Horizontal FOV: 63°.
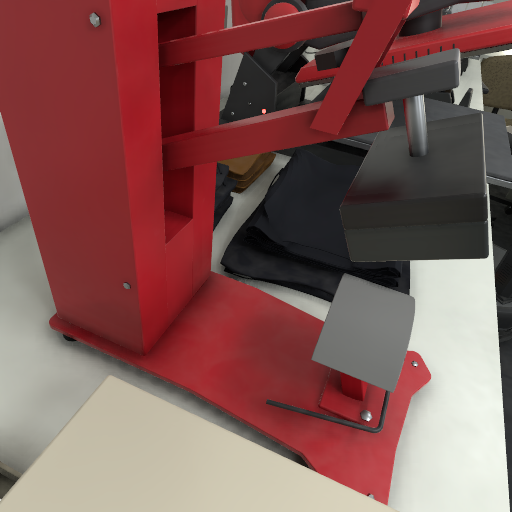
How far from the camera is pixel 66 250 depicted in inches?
19.79

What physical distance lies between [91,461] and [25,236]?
60.0cm

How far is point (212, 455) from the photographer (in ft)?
1.06

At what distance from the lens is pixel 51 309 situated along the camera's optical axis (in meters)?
0.66

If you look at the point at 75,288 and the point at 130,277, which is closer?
the point at 130,277

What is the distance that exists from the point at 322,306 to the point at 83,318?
388mm

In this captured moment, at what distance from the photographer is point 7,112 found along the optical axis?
1.346 feet

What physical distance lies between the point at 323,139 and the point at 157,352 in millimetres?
373

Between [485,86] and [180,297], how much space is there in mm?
2473

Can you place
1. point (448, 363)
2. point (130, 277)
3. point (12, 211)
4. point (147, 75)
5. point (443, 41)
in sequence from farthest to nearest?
point (443, 41) > point (12, 211) > point (448, 363) > point (130, 277) > point (147, 75)

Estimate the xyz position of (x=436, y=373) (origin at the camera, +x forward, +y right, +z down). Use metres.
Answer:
(0.642, 0.280, 0.182)

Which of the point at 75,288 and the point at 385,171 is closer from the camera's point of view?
the point at 385,171

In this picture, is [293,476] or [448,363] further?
[448,363]

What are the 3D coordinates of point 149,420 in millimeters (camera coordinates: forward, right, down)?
(341, -88, 136)

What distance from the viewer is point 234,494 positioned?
30.5 cm

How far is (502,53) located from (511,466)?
255.5cm

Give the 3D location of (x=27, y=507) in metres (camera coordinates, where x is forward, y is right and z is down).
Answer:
(0.284, -0.157, 0.172)

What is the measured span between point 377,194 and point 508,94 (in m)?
2.87

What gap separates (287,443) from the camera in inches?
19.64

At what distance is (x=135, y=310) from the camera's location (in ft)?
1.69

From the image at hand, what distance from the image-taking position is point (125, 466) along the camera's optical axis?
1.021 feet

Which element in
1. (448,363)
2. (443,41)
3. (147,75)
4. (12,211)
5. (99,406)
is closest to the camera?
(99,406)

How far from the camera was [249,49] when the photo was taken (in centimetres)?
36.3
